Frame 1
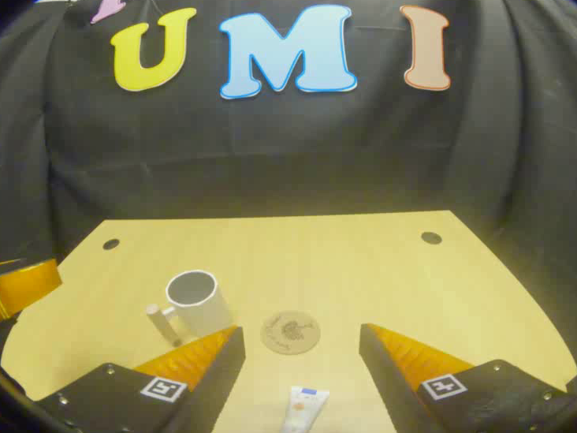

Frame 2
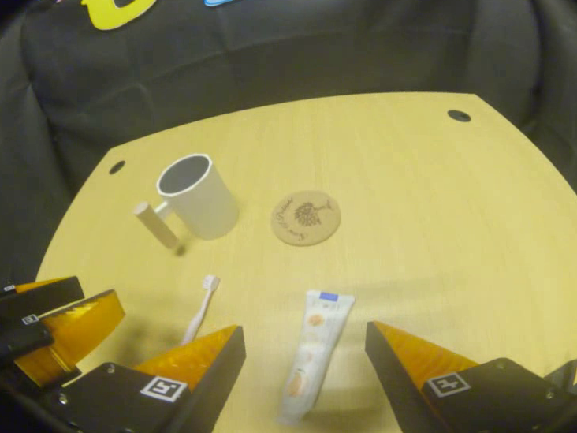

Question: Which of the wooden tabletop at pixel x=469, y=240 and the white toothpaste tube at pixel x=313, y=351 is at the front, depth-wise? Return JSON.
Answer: {"result": "white toothpaste tube"}

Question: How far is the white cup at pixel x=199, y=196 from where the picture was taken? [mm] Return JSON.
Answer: {"result_mm": 270}

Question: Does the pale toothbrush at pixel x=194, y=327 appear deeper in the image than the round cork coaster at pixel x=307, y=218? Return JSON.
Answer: {"result": false}

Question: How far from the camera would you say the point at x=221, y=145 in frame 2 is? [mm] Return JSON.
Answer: {"result_mm": 497}

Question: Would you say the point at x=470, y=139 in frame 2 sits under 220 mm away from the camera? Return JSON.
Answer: {"result": false}

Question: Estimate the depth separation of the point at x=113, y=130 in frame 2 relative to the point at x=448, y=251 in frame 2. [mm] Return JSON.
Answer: {"result_mm": 387}

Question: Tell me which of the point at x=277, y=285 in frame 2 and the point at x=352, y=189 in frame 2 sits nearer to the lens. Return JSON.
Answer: {"result": "point at x=277, y=285 in frame 2"}

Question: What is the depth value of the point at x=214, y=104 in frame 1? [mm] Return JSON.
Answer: {"result_mm": 569}

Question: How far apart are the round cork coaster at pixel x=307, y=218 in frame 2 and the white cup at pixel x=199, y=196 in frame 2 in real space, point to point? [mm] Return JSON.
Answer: {"result_mm": 134}

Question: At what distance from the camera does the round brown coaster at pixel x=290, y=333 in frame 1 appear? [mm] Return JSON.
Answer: {"result_mm": 330}

